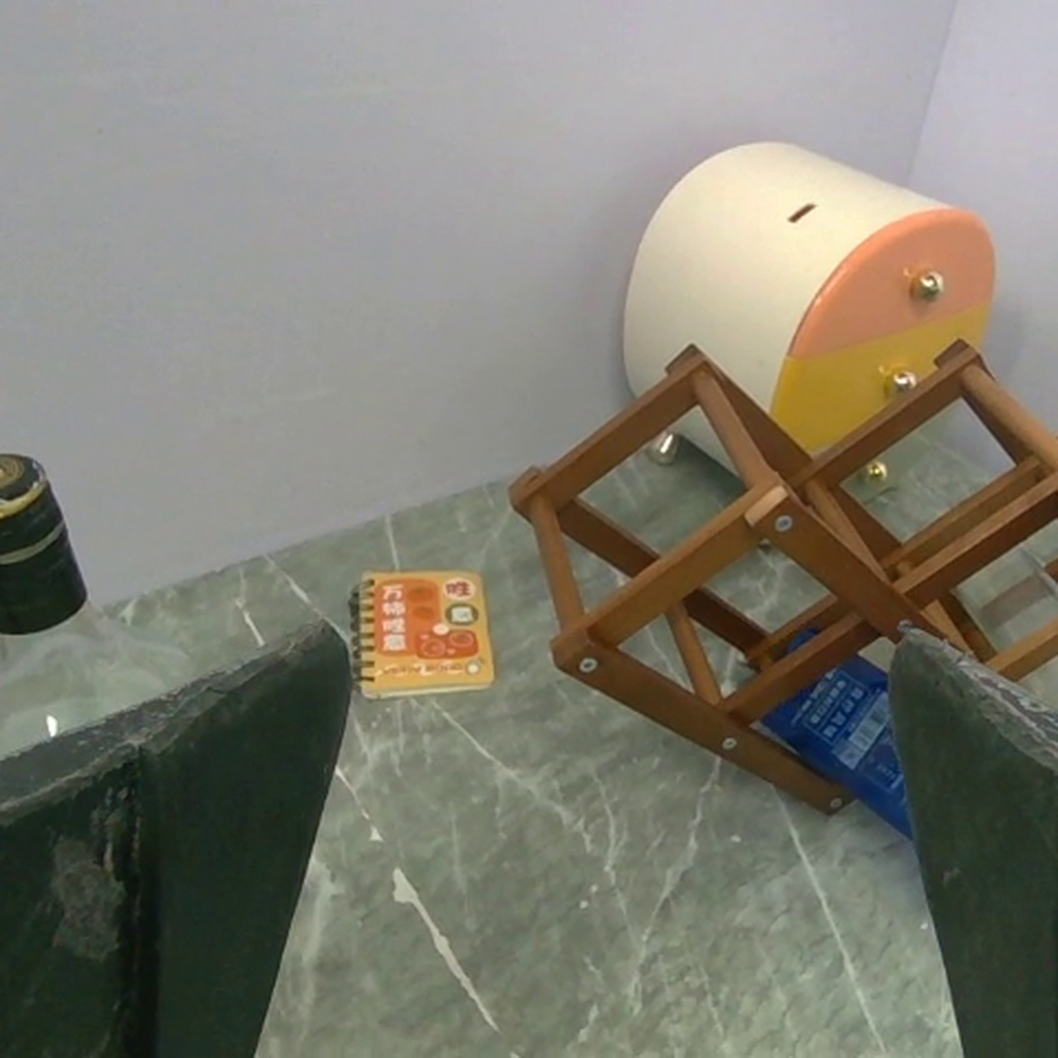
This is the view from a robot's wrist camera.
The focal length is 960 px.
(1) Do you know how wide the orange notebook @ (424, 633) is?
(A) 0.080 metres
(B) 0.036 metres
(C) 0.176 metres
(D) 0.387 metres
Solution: A
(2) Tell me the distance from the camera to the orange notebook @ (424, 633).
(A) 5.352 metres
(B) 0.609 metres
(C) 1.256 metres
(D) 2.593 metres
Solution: B
